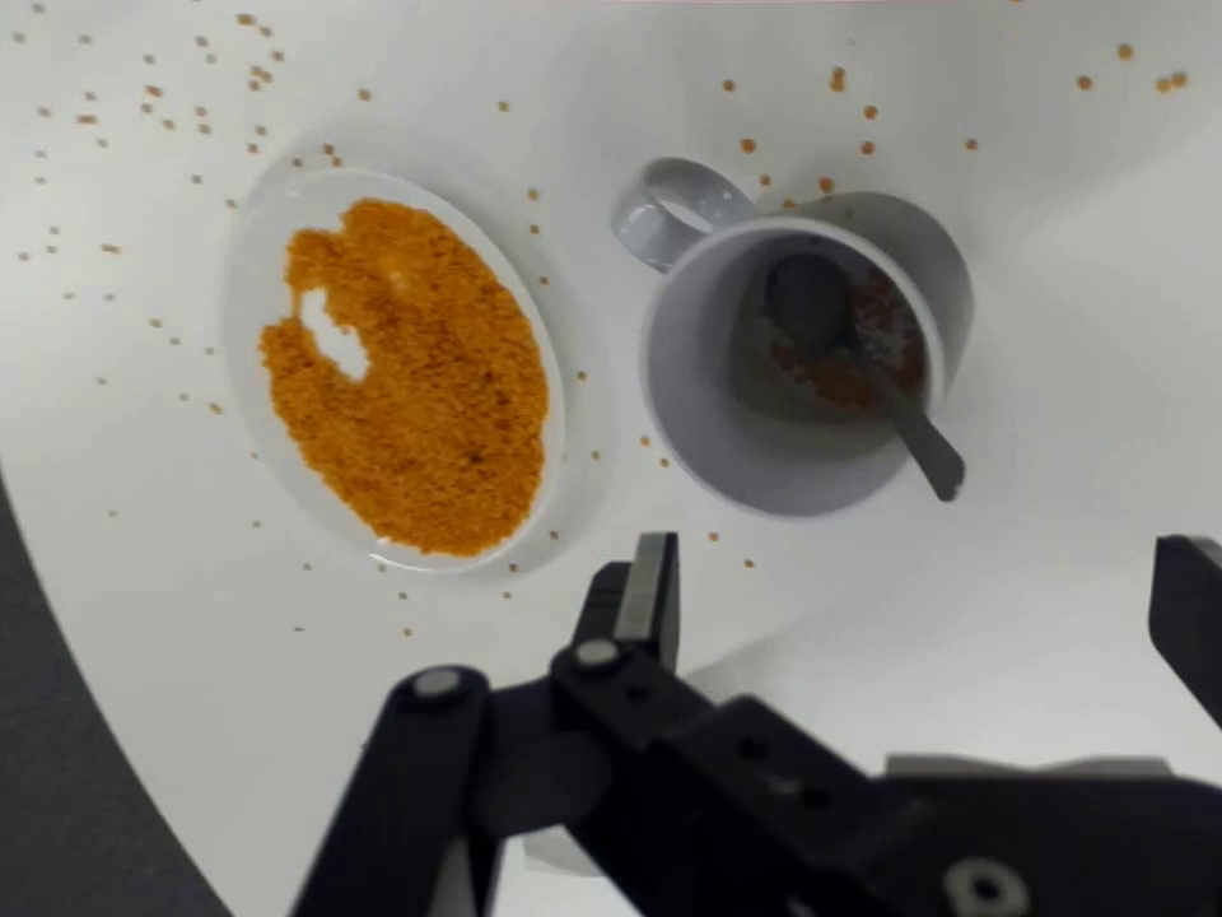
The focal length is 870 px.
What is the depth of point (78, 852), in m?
2.254
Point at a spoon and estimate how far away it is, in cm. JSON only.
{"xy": [807, 284], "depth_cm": 31.6}
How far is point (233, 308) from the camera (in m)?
0.416
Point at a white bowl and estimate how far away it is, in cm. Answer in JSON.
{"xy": [298, 205], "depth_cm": 38.6}
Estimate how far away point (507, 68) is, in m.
0.345
